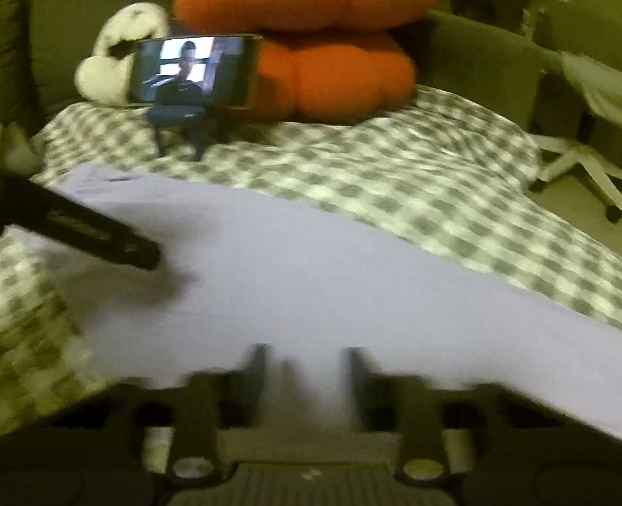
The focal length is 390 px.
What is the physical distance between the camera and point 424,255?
0.24 meters

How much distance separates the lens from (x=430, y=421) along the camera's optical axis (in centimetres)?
7.1

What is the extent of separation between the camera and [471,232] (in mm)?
270

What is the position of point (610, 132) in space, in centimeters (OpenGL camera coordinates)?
(117.1, 47.5, -116.2)

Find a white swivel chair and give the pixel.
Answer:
(592,119)

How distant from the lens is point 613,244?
95.4 centimetres

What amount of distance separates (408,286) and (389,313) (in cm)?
2.5

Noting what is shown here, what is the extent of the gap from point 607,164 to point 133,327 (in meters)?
1.54

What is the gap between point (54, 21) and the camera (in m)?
0.48

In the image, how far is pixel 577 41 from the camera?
1.04 meters

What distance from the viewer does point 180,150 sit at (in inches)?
13.84

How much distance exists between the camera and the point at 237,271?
0.738 feet

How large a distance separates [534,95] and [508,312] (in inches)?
17.30

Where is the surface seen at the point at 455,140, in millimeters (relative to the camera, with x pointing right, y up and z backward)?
(163, 127, -410)

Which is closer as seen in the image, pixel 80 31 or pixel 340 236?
pixel 340 236

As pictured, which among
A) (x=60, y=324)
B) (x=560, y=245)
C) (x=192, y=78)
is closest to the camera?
(x=60, y=324)

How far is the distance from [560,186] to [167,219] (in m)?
1.33

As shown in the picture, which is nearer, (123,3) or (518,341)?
(518,341)
